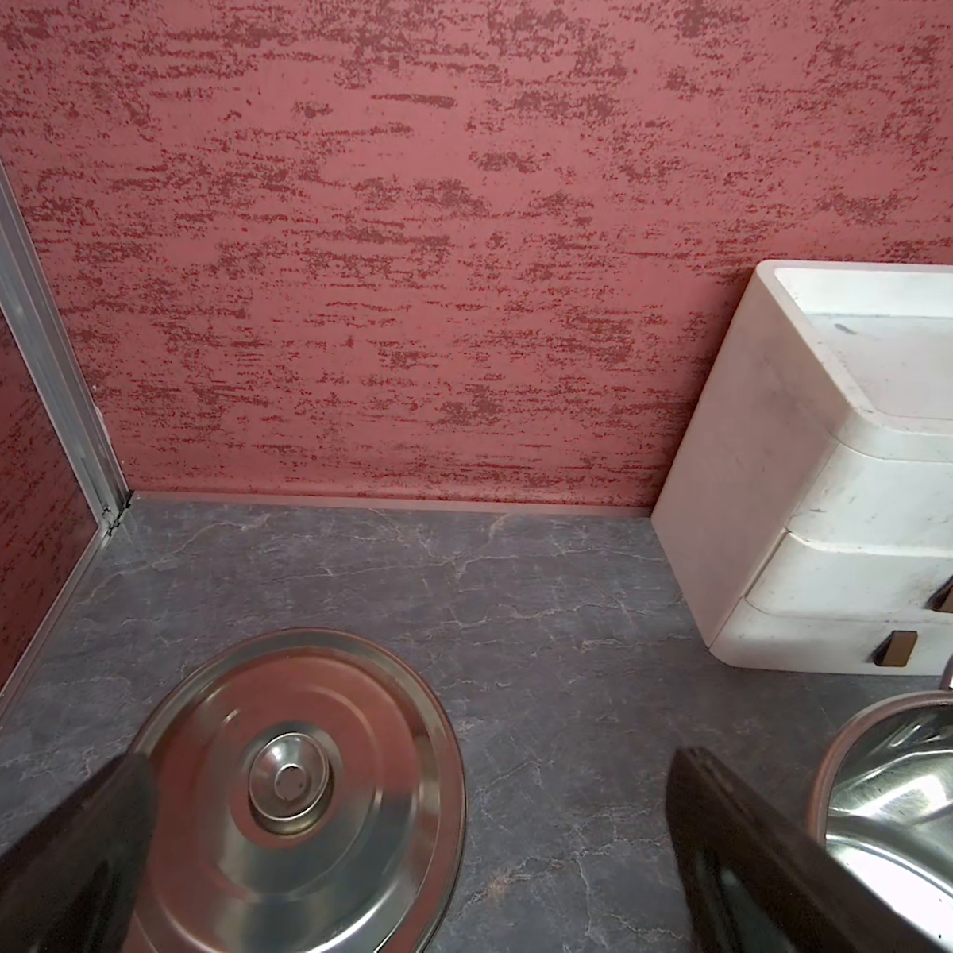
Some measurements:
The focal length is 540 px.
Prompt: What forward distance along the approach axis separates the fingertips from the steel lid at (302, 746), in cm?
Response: 21.9

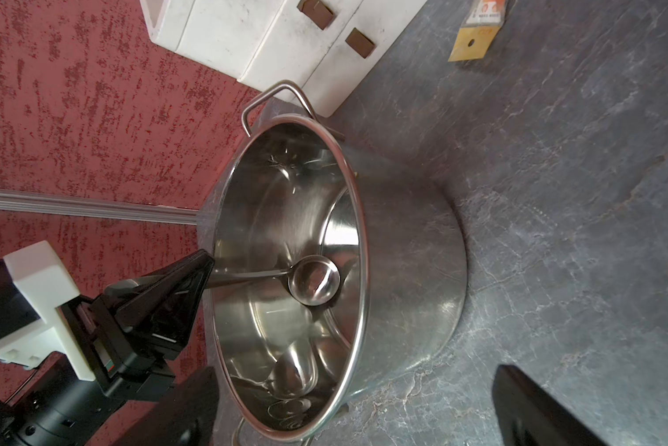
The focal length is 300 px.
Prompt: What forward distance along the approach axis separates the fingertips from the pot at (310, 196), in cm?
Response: 31.0

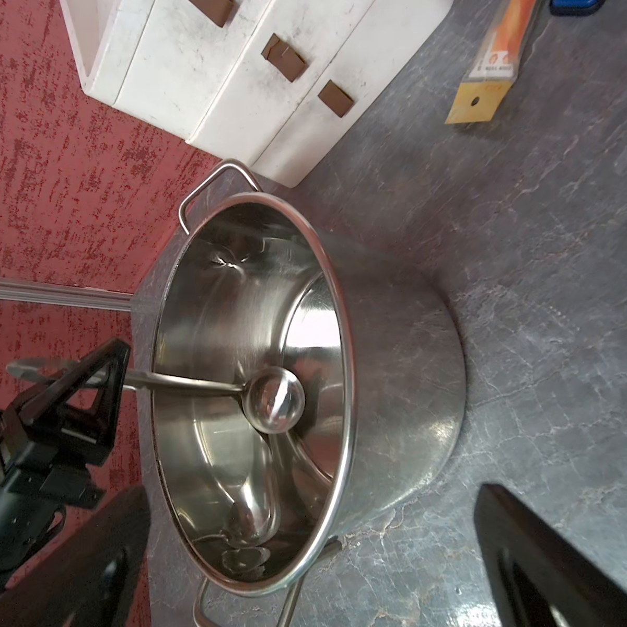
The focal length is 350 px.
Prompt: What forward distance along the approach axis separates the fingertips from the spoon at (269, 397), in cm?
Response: 24.9

